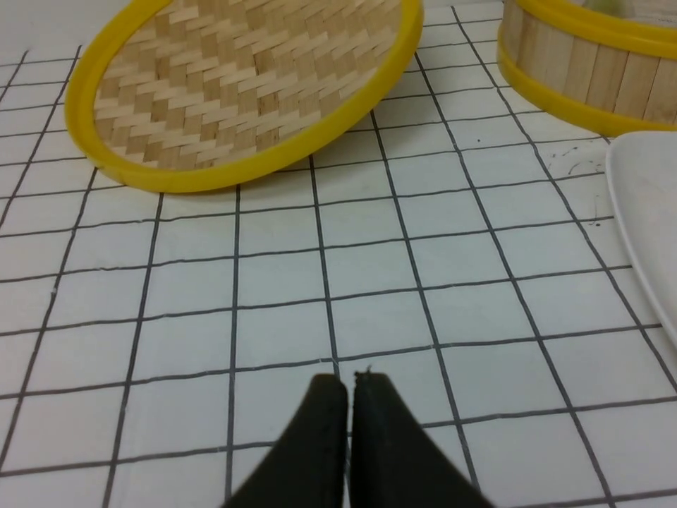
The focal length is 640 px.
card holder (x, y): card holder not visible
